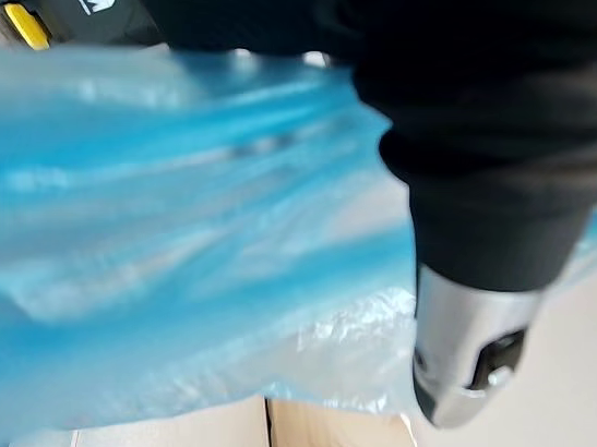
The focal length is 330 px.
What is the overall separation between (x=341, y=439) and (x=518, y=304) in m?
0.884

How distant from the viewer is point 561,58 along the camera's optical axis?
0.042 meters

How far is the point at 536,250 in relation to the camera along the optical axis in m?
0.060

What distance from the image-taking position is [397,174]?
6.6 centimetres

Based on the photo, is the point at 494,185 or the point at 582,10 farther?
the point at 494,185

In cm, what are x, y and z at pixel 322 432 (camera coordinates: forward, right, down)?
(79.8, 5.9, 50.6)

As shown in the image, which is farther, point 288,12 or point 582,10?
point 288,12

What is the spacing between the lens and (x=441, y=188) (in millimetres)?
63

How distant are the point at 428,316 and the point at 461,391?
0.035 meters

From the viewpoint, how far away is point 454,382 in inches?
3.70

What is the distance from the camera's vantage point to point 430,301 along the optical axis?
0.082 m

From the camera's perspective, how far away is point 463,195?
2.46 inches

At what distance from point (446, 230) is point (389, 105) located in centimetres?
2.9

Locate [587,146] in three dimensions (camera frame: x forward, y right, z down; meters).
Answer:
(0.047, 0.044, -0.012)

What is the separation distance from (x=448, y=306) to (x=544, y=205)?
0.119 feet

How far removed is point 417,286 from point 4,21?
1.286m

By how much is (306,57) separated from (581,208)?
57 mm

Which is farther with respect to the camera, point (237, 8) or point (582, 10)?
point (237, 8)

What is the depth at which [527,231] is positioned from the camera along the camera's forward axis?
57 mm

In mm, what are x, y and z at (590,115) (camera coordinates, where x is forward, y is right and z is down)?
(43, 41, -15)

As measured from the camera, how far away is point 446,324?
0.271 feet
